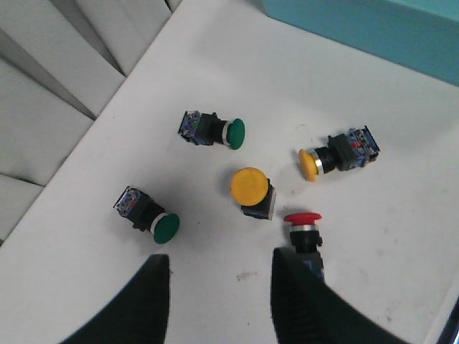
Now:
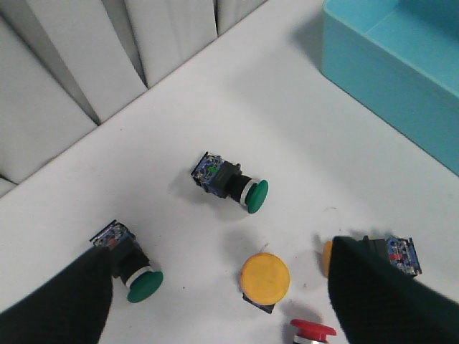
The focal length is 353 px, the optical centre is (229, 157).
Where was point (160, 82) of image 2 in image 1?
[134, 68]
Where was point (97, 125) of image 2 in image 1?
[93, 119]
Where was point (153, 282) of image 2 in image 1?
[171, 223]
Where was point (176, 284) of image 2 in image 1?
[191, 221]
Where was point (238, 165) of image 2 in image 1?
[214, 113]
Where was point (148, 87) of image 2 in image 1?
[126, 75]
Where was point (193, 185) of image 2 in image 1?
[184, 142]
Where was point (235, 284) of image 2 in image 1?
[237, 208]
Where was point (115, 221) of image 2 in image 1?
[128, 187]
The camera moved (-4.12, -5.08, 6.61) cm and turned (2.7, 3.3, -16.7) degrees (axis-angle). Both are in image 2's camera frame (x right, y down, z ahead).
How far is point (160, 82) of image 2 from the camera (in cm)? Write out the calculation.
In image 1: (134, 68)
Lens distortion: small
Without the rotation = (134, 68) rotated by (-2.7, -3.3, 16.7) degrees = (141, 58)
Shift in y = 58 − 82 = -24 px
Pixels from centre = 58 − 157 = -99 px
Depth = (focal length × move down − pixels from centre × move ahead) / shift = (353 × (-5.08) − (-99) × 6.61) / (-24) = (-1793.24 − (-654.39)) / (-24) = -1138.85 / (-24) = 47.5 cm
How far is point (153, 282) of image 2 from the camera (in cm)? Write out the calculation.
In image 1: (171, 223)
Lens distortion: small
Without the rotation = (171, 223) rotated by (-2.7, -3.3, 16.7) degrees = (130, 218)
Shift in y = 218 − 282 = -64 px
Pixels from centre = 218 − 157 = 61 px
Depth = (focal length × move down − pixels from centre × move ahead) / shift = (353 × (-5.08) − 61 × 6.61) / (-64) = (-1793.24 − 403.21) / (-64) = -2196.45 / (-64) = 34.3 cm
